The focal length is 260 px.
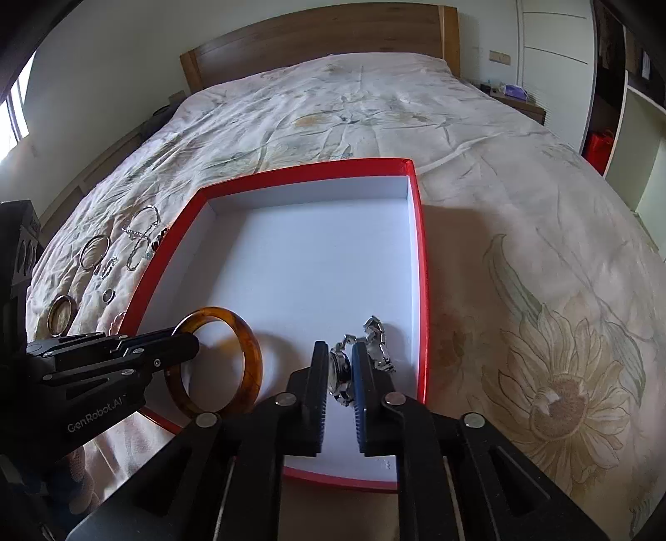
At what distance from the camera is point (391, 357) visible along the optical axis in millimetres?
135

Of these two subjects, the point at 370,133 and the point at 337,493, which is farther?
the point at 370,133

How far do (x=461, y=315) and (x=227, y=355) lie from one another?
0.152 metres

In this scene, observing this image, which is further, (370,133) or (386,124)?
(386,124)

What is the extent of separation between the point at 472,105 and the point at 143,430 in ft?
2.475

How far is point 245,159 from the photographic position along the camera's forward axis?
0.327 metres

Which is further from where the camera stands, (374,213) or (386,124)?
(386,124)

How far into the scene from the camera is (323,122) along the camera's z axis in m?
0.388

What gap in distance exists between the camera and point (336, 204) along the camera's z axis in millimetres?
213

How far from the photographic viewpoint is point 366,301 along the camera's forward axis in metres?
0.159

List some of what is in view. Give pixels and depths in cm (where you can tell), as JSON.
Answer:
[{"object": "headboard", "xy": [316, 37]}, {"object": "amber bangle", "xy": [249, 357]}, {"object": "silver watch", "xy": [339, 370], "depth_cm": 11.6}]

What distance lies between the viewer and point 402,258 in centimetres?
17.1

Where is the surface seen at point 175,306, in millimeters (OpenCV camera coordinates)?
(-138, 19, 184)

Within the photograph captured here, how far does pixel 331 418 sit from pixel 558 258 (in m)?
0.201

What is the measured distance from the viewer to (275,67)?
3.800 feet

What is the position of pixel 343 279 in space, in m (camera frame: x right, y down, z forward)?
(0.003, -0.003, 0.171)

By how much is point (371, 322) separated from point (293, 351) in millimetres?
49

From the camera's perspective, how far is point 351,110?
425 mm
